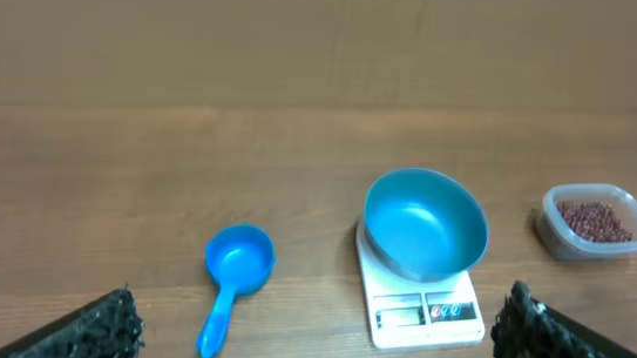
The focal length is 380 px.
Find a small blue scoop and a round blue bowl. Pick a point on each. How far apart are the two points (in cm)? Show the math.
Small blue scoop: at (239, 254), depth ≈ 54.0 cm
Round blue bowl: at (425, 221), depth ≈ 58.0 cm
Offset across the image ≈ 27.6 cm
Depth offset = 58.0 − 54.0 = 4.0 cm
Distance = √(offset across the image² + depth offset²) = √(27.6² + 4.0²) = 27.9 cm
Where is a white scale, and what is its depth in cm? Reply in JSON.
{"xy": [422, 312], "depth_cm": 50.9}
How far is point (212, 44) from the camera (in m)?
0.656
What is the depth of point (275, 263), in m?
0.549
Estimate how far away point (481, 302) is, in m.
0.549
